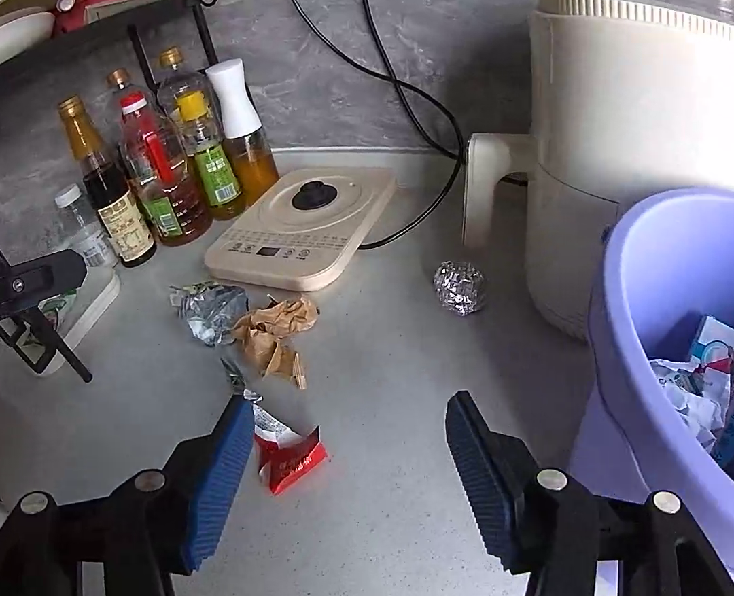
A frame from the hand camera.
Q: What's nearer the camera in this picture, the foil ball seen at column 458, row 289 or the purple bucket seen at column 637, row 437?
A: Pretty sure it's the purple bucket.
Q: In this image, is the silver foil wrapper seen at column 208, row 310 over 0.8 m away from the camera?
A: no
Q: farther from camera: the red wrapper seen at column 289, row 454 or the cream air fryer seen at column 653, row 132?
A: The more distant is the red wrapper.
